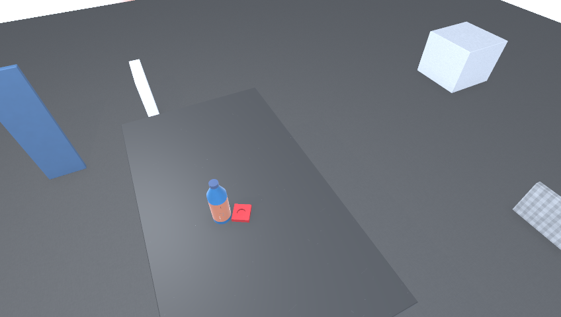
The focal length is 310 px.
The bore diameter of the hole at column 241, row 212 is 30 mm.
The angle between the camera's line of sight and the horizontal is 46°.
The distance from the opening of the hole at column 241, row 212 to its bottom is 7 mm.
